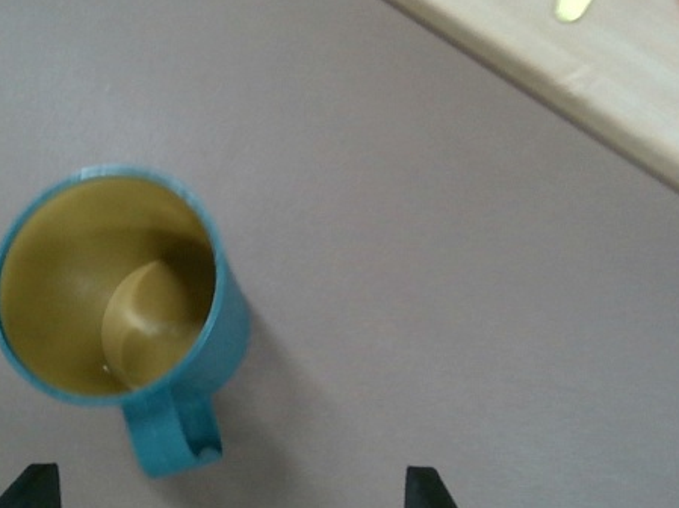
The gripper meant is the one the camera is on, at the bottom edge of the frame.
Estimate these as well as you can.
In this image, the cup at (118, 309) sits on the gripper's left.
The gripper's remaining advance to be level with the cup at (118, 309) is 0.135 m.
